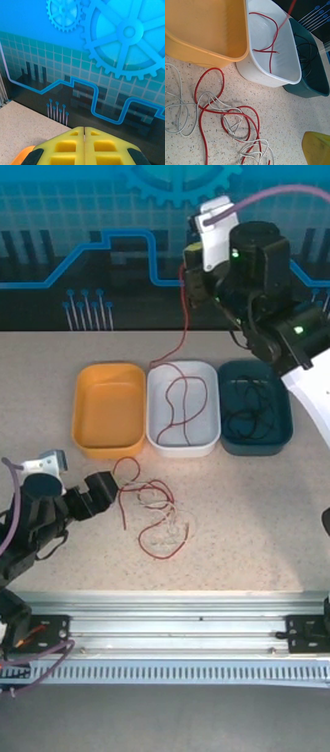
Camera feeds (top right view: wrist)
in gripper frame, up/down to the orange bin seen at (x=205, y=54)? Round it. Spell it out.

up: two centimetres

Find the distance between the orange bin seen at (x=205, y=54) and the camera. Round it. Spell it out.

twenty centimetres

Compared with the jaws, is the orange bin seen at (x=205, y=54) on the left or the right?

left

